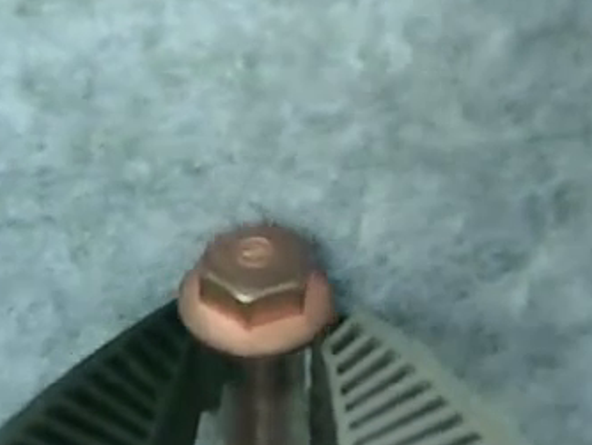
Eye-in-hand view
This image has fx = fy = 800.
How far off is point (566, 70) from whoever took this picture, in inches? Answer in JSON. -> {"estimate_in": 3.9}
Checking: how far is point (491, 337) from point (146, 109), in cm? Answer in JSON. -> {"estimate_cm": 6.3}
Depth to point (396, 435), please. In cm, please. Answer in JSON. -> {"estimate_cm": 9.5}
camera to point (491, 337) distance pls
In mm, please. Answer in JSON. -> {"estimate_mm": 125}
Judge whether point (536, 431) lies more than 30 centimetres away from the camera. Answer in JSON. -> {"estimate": false}
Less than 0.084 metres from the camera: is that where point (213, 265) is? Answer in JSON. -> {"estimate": false}
